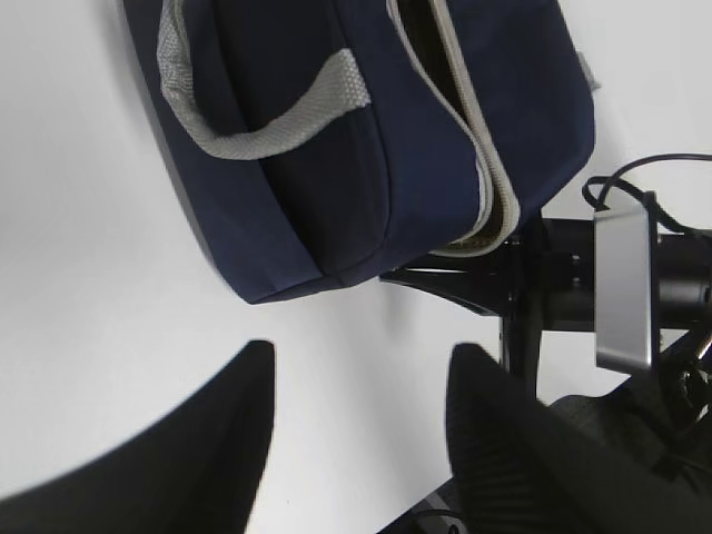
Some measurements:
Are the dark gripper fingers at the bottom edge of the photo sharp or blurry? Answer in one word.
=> Blurry
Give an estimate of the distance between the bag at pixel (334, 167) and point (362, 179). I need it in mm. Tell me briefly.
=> Close to 18 millimeters.
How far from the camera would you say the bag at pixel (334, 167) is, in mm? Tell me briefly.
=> Estimated at 216 millimeters.
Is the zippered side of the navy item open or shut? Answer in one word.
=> Open
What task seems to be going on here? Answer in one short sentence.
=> A robot seems to be handling a navy bag at its zippered opening.
